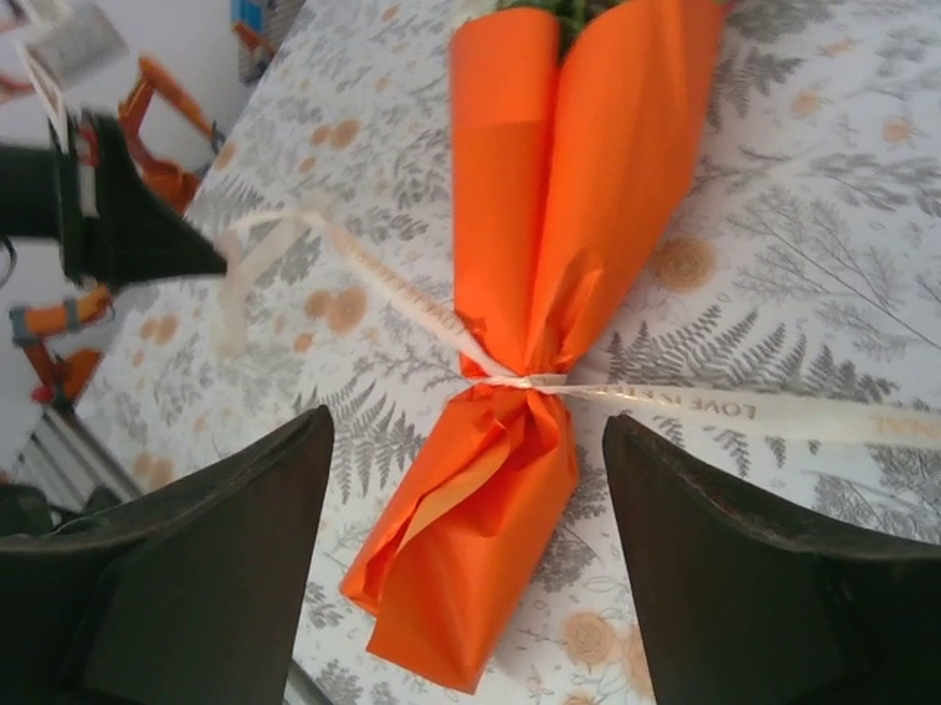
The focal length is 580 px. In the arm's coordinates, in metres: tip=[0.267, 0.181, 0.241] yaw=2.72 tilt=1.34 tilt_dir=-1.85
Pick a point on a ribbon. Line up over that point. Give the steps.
Ribbon: pixel (788, 417)
Spot straight below the gripper: (666, 529)
Gap right in the image ≈ 0.075 m
Gap up in the image ≈ 0.055 m
Image right, in the arm's axes = (cos(yaw), sin(yaw)) = (cos(2.72), sin(2.72)) = (-0.912, 0.409)
Image up, in the arm's axes = (-sin(yaw), cos(yaw)) = (-0.409, -0.912)
Move = gap right × image right + gap up × image up = 0.075 × (-0.912, 0.409) + 0.055 × (-0.409, -0.912) = (-0.091, -0.019) m
Target = tip + move = (0.267, 0.181) + (-0.091, -0.019) = (0.176, 0.162) m
Length of the move = √((-0.091)² + (-0.019)²) = 0.093 m
Lined up before moving (within 0.02 m)? 0.093 ≥ 0.02, so no
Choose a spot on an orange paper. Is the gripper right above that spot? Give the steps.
Orange paper: pixel (577, 150)
Spot straight below the gripper: (666, 529)
Gap right in the image ≈ -0.001 m
Gap up in the image ≈ 0.199 m
Image right, in the arm's axes = (cos(yaw), sin(yaw)) = (cos(2.72), sin(2.72)) = (-0.912, 0.409)
Image up, in the arm's axes = (-sin(yaw), cos(yaw)) = (-0.409, -0.912)
Move = gap right × image right + gap up × image up = -0.001 × (-0.912, 0.409) + 0.199 × (-0.409, -0.912) = (-0.080, -0.182) m
Target = tip + move = (0.267, 0.181) + (-0.080, -0.182) = (0.187, -0.001) m
Length of the move = √((-0.080)² + (-0.182)²) = 0.199 m
Lined up (within 0.02 m)? 0.199 ≥ 0.02, so no
